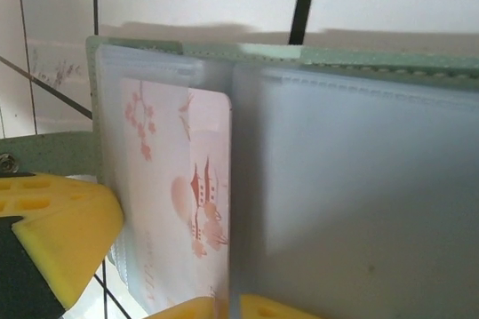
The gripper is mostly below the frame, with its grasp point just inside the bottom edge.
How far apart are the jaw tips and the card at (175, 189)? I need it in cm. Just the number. 3.7
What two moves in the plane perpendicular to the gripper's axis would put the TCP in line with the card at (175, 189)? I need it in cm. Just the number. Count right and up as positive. -1.5, 2.6
